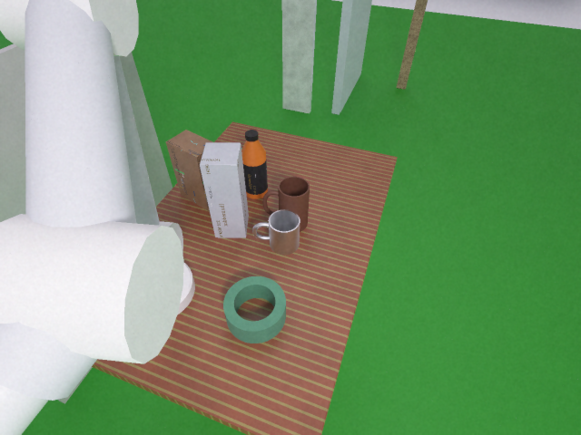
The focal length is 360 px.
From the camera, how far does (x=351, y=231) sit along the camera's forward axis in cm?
84.7

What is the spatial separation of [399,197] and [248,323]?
158.2 centimetres

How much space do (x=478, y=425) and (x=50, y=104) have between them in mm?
1492

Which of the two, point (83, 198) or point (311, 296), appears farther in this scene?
point (311, 296)

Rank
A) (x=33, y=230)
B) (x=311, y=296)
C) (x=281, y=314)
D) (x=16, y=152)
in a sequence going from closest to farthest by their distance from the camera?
(x=33, y=230) → (x=281, y=314) → (x=311, y=296) → (x=16, y=152)

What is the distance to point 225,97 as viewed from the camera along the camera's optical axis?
2.802 meters

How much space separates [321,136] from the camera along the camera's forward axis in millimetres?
2439

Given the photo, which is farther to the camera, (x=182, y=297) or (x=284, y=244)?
(x=284, y=244)

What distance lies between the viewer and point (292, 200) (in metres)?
0.768

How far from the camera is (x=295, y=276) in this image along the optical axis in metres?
0.758

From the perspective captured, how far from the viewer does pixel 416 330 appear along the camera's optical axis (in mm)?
1471

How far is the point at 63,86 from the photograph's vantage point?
312 millimetres

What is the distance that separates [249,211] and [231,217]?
11.4 centimetres

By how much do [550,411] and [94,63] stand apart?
1653 millimetres

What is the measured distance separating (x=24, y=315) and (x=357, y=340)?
135.3 centimetres

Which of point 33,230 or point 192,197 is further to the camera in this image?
point 192,197

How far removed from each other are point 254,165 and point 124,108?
0.397 meters

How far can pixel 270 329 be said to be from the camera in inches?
24.96

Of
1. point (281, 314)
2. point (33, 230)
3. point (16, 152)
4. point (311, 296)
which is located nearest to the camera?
point (33, 230)

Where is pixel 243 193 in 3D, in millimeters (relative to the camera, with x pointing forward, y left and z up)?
(783, 102, 52)

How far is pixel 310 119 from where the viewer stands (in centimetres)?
259.0

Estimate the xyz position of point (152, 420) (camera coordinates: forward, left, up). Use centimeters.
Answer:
(123.6, 47.1, -69.5)

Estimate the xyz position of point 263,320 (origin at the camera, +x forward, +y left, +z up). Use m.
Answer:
(0.636, 0.047, -0.182)
